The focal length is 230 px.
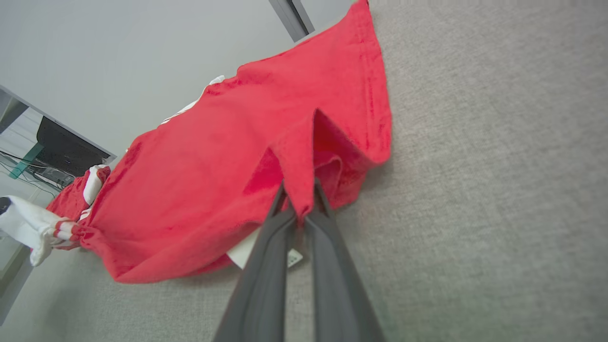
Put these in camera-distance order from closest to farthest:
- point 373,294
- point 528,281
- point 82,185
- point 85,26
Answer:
1. point 528,281
2. point 373,294
3. point 82,185
4. point 85,26

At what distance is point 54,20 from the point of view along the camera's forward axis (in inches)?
22.79

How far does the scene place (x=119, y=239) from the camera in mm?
212

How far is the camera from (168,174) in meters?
0.253

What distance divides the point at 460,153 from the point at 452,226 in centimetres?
3.8

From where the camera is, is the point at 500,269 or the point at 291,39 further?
the point at 291,39

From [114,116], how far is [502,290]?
1.104 metres

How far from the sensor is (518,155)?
0.332 ft

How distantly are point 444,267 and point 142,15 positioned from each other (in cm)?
79.2

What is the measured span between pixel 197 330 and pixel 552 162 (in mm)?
207

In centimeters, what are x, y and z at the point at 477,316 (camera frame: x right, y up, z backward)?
(6.6, -5.6, -8.4)

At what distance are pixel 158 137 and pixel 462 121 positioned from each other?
0.370m

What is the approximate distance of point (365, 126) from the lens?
14.8 cm

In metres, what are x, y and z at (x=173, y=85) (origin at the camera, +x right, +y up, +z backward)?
(-0.408, 0.264, -0.726)

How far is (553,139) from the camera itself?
9.7 centimetres

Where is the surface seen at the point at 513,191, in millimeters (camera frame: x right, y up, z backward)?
(90, -10, -96)

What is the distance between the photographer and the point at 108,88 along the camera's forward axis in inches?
29.19

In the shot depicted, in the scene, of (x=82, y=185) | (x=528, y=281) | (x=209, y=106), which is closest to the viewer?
(x=528, y=281)

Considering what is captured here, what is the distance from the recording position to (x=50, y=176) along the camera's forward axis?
159.2 centimetres

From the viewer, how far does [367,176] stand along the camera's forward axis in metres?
0.135

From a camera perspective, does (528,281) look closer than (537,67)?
Yes

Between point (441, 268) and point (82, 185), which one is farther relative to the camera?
point (82, 185)
